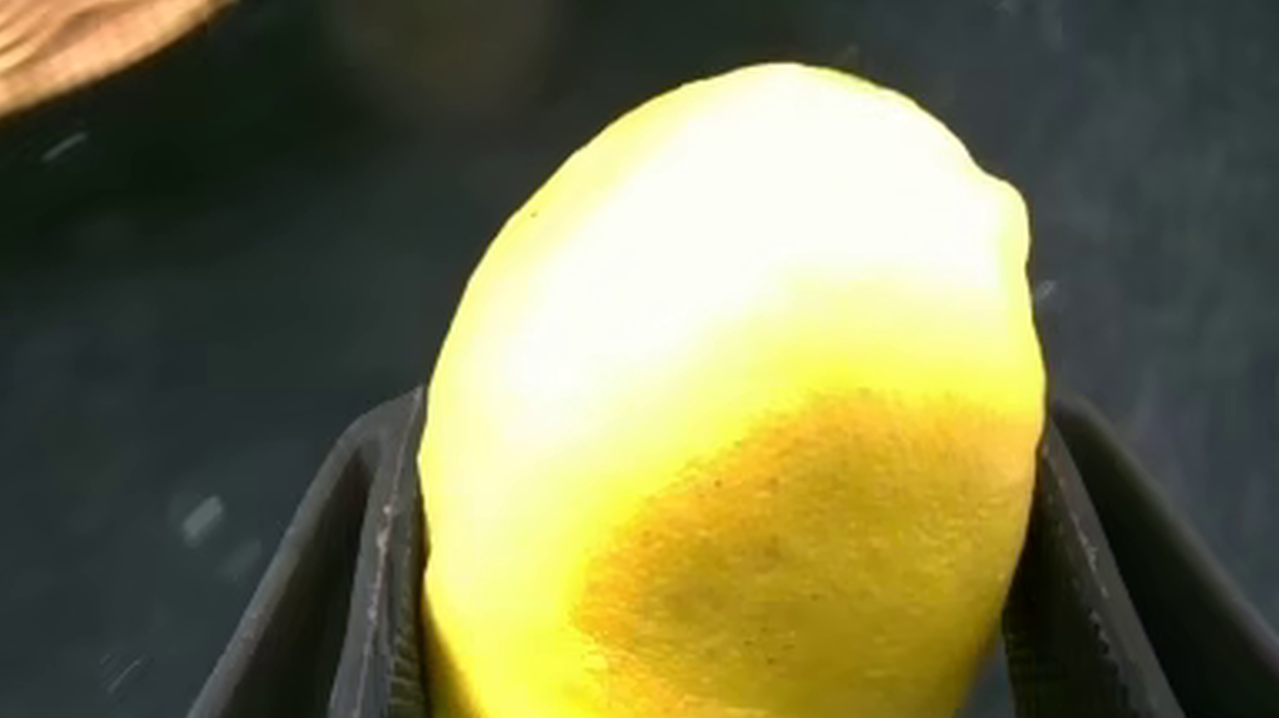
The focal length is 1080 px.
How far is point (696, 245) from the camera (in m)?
0.075
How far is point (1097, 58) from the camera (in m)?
0.215
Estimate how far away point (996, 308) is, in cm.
8.0
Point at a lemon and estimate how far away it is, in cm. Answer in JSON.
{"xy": [736, 399], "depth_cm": 7.4}
